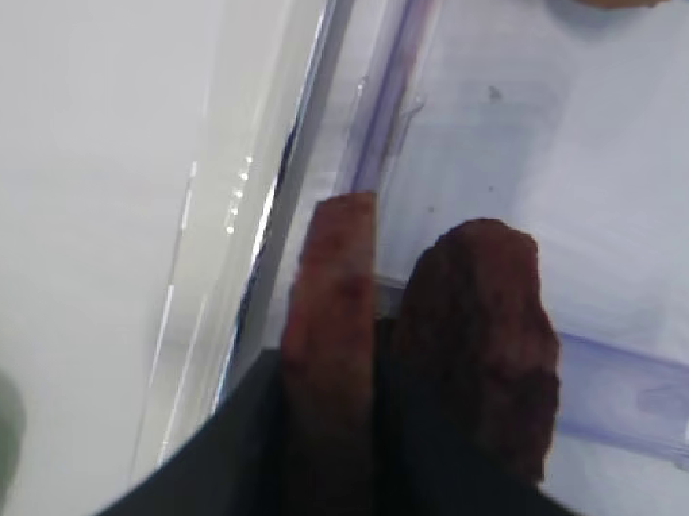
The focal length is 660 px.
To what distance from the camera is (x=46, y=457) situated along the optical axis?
21.0 cm

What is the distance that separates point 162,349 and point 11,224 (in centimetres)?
5.8

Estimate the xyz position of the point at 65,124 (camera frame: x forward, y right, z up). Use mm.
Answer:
(193, -82, 39)

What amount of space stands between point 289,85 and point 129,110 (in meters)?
0.048

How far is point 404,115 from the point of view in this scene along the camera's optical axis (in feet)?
0.681

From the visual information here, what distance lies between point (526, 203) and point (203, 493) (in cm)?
16.9

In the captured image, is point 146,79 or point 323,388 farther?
point 146,79

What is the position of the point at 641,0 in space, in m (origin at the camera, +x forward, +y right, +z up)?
(0.160, 0.071, 0.061)

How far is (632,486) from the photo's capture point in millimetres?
238

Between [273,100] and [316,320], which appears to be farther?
[273,100]

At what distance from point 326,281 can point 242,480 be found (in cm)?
3.8

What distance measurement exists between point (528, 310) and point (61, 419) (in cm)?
15.2

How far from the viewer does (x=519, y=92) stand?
211mm

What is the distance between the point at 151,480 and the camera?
0.076 metres

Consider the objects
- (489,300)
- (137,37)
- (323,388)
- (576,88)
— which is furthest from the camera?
(576,88)

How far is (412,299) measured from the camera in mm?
195

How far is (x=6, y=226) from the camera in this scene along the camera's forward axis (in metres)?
0.196

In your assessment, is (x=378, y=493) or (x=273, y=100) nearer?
(x=378, y=493)

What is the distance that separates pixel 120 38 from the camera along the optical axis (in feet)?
0.627

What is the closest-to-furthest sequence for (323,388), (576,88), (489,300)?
(323,388) < (489,300) < (576,88)

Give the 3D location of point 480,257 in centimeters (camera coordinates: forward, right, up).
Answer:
(15.0, 3.1, 0.0)

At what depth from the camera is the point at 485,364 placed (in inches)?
5.01

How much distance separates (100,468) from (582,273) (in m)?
0.171
